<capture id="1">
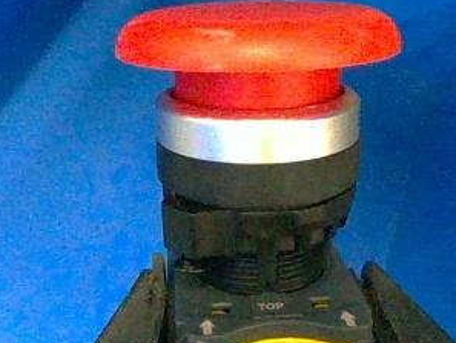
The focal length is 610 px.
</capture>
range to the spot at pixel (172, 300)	3.4 inches
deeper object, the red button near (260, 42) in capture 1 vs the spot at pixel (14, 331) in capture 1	the spot at pixel (14, 331) in capture 1
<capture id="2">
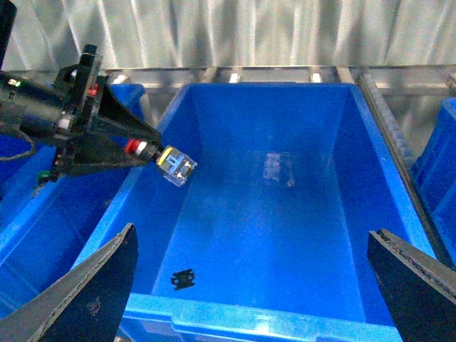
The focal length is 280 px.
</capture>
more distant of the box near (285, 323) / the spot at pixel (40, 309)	the box near (285, 323)
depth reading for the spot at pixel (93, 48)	9.9 inches
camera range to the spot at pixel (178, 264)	18.8 inches
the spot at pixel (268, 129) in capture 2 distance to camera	26.8 inches
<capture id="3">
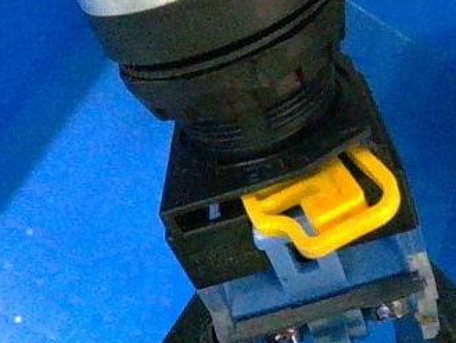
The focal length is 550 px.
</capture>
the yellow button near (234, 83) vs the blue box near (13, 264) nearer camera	the yellow button
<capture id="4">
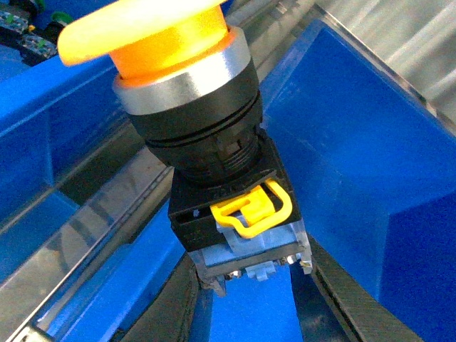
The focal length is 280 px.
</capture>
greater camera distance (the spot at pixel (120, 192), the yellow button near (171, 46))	the spot at pixel (120, 192)
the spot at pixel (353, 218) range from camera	19.0 inches
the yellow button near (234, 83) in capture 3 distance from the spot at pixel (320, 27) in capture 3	0.5 inches
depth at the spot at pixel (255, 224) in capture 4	2.6 inches
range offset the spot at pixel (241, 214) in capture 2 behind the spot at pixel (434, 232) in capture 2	4.5 inches
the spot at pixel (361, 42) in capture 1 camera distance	3.0 inches
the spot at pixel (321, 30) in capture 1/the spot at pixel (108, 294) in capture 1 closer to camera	the spot at pixel (321, 30) in capture 1
